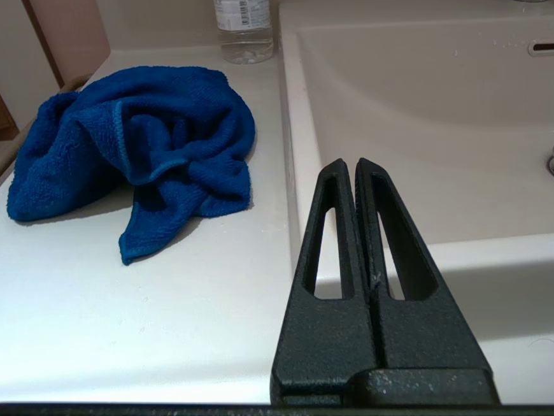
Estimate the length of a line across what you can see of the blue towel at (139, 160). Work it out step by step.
True size ≈ 17.6 cm
Edge pixels: (7, 212), (253, 117)
Size in the image = √((253 − 7)² + (212 − 117)²) = 264 px
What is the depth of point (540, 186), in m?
0.408
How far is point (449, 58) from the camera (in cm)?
45.4
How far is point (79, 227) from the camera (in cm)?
25.9
